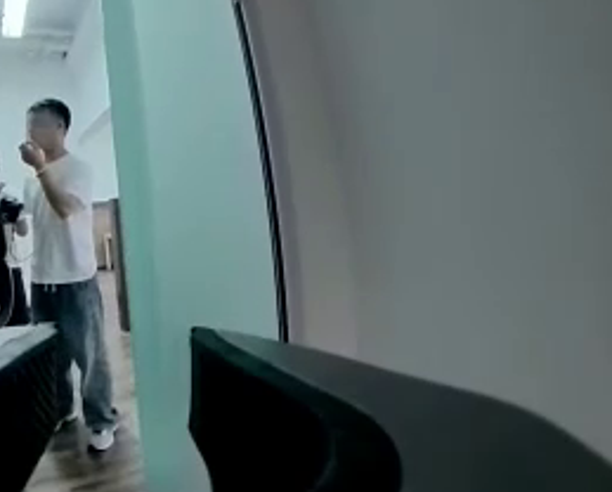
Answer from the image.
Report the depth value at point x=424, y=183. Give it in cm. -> 96.5
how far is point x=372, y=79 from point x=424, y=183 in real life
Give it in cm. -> 30.2
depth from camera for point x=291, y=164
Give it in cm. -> 102.2
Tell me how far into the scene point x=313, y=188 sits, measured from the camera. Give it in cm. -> 105.8
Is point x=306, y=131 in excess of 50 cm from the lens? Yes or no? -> yes
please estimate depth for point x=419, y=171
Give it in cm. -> 96.5
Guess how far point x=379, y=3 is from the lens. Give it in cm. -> 88.4
